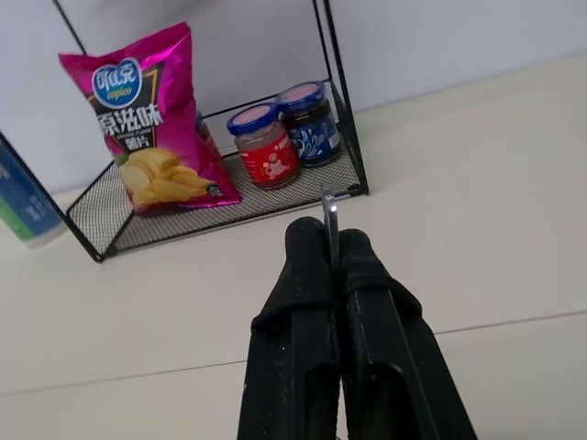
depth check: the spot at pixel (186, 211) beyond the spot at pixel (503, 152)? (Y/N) Y
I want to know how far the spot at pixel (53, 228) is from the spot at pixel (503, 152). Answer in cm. 52.7 cm
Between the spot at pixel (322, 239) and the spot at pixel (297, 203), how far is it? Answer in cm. 26.9 cm
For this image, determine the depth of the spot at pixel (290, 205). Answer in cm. 35.6 cm
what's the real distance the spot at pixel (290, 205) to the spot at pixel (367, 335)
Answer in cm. 29.8 cm
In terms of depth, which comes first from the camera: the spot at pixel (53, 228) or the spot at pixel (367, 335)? The spot at pixel (367, 335)
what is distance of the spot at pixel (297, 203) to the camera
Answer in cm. 35.5 cm
